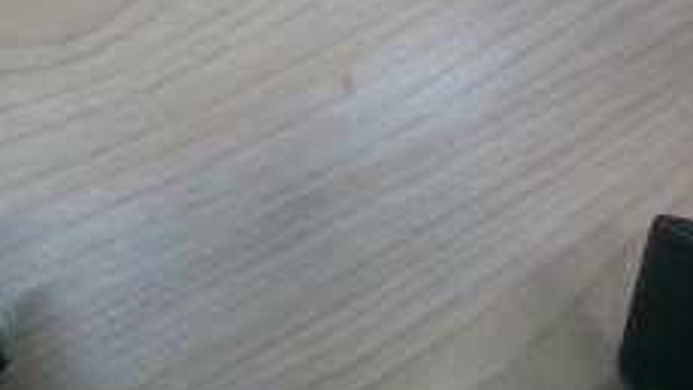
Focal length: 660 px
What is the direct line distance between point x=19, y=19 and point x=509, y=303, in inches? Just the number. 3.9
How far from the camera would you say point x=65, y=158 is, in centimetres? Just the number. 10.5
